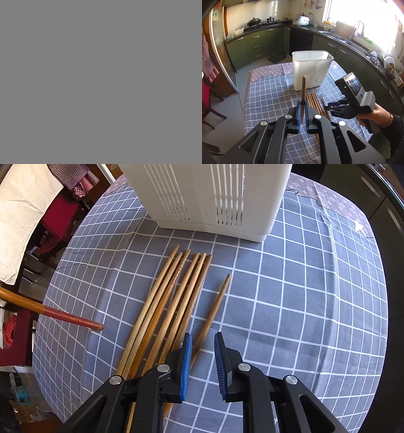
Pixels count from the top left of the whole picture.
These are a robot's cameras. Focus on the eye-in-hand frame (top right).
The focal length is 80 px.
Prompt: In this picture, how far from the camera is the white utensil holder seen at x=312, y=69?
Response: 10.2 inches

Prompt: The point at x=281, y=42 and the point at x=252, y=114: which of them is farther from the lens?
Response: the point at x=281, y=42

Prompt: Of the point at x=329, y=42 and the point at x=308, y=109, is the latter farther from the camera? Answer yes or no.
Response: no

